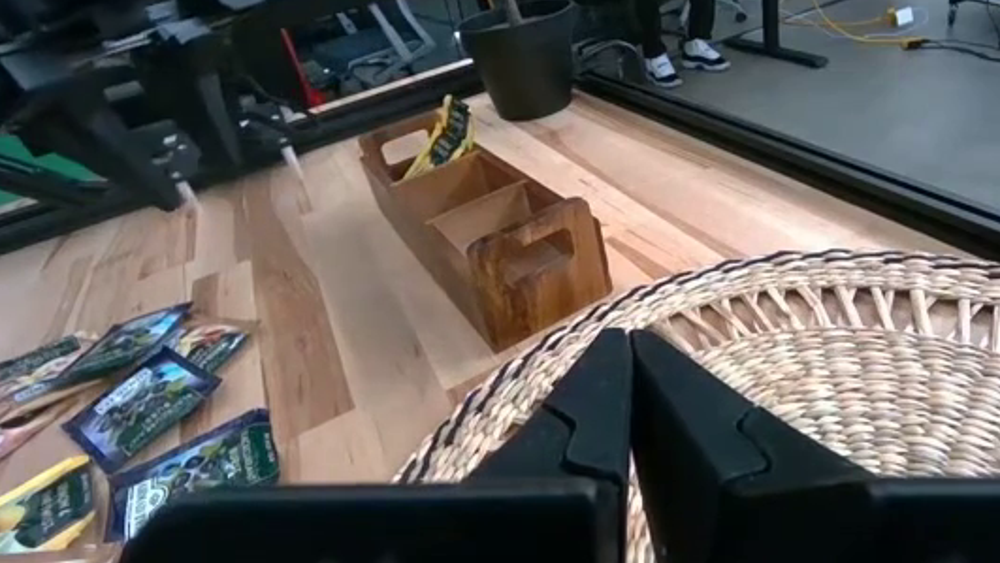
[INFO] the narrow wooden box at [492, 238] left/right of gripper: Left.
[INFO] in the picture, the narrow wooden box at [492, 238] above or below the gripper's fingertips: Above.
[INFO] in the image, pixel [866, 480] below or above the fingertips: Below.
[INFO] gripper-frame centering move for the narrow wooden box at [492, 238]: 5 cm left, 5 cm down.
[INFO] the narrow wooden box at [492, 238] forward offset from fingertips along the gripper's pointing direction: 19 cm.
